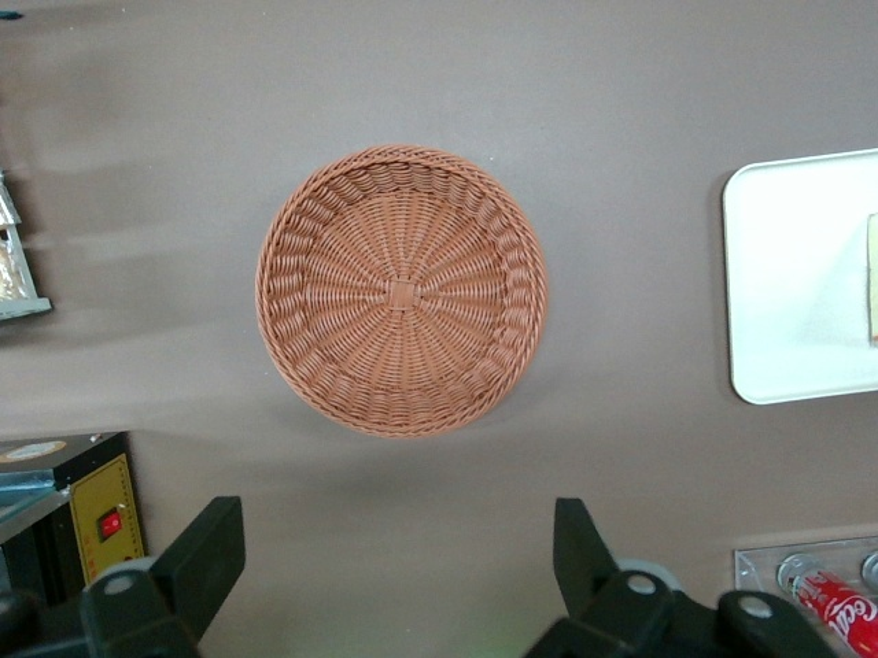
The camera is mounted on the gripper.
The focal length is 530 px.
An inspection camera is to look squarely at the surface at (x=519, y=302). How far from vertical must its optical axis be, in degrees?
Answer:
53
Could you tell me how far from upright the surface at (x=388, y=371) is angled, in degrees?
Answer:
86
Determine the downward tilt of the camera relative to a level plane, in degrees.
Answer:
83
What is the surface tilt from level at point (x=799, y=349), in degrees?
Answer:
1
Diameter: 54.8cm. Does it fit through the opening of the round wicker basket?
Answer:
Nope
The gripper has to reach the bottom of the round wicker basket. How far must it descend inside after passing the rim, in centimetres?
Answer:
4.2
